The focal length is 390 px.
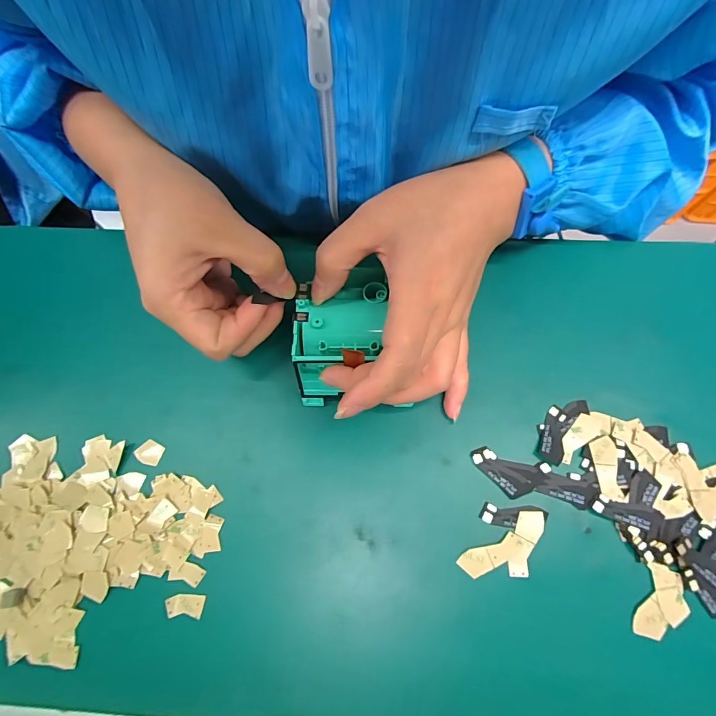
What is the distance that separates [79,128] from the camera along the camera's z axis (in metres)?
0.246

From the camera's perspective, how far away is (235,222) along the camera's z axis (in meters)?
0.200

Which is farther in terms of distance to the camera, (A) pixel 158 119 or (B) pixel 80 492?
(B) pixel 80 492

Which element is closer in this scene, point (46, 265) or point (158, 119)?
point (158, 119)

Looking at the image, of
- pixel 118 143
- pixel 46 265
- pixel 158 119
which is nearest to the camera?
pixel 158 119

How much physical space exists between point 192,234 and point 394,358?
0.121m

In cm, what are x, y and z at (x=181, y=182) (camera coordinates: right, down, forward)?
(-9.2, -9.1, 20.1)

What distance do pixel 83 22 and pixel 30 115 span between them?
10.5 centimetres

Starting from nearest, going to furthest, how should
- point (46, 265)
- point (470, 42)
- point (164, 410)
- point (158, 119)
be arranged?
point (470, 42) < point (158, 119) < point (164, 410) < point (46, 265)

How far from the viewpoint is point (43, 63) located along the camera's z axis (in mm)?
220

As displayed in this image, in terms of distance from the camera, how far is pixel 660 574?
0.212 m

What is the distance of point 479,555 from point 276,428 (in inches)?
5.55

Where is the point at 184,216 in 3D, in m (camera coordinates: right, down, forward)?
(-0.088, -0.072, 0.197)

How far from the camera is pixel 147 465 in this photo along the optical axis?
24.4 cm

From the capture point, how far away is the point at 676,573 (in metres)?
0.212

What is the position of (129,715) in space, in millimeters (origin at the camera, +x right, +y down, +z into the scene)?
(-120, 188, 203)

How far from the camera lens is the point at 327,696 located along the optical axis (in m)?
0.202

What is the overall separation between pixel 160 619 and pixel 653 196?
1.299 ft

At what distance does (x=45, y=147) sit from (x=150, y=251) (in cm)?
14.1

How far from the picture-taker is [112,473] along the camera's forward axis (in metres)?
0.243

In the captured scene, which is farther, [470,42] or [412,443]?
[412,443]

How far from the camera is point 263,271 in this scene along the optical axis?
0.206 metres

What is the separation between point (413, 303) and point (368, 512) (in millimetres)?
127
